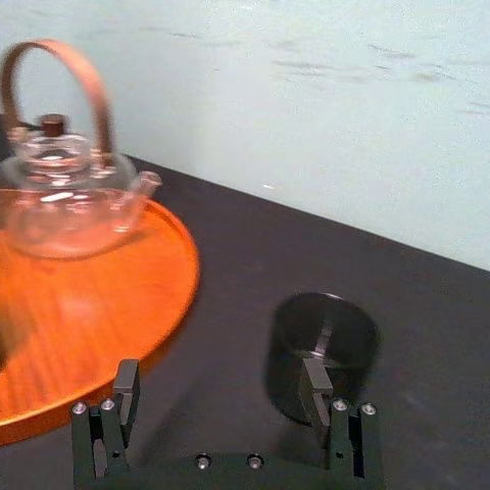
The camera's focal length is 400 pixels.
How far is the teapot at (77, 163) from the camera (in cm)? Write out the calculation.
True size ≈ 17.3 cm
Endpoints: (71, 257), (85, 57)
Size in the image = sqrt((85 - 71)^2 + (257 - 57)^2) = 200 px
Depth = focal length * true size / size in the image = 400 * 17.3 / 200 = 34.6 cm
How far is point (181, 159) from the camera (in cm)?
58.5
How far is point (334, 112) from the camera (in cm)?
42.4
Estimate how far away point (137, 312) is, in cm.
33.2
